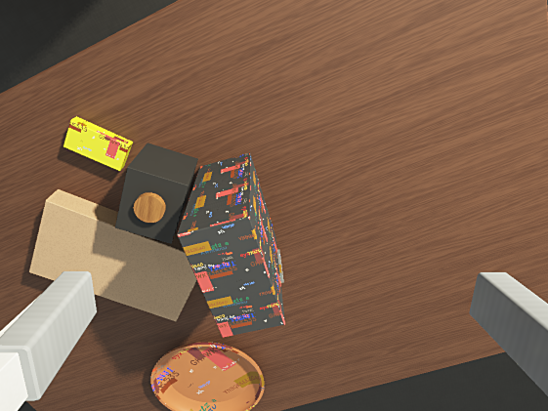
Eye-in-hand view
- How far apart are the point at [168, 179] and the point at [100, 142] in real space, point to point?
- 4 in
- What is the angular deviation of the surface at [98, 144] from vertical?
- 90 degrees
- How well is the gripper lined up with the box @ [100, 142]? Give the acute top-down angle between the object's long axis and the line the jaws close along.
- 26 degrees
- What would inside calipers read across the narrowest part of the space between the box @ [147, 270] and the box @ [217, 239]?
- 1 in
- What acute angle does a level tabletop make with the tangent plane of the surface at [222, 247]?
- 0 degrees
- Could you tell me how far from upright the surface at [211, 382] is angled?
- 90 degrees
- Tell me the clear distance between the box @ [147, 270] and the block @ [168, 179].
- 1 in
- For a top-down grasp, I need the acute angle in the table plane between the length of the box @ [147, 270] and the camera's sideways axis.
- 26 degrees
